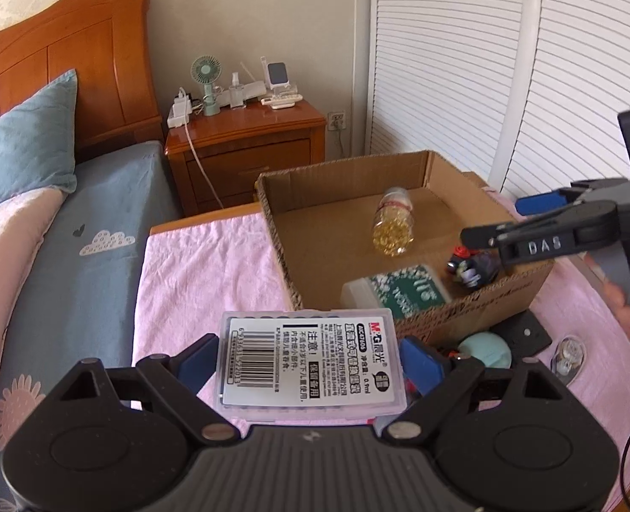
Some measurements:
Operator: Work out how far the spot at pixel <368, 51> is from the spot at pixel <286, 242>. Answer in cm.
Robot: around 113.3 cm
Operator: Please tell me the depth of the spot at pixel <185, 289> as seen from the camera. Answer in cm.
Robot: around 33.1 cm
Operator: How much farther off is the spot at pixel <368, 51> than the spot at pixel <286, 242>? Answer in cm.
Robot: around 72.8 cm
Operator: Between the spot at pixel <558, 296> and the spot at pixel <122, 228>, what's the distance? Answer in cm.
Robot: around 75.1 cm
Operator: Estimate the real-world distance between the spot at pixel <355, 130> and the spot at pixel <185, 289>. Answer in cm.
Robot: around 123.2 cm
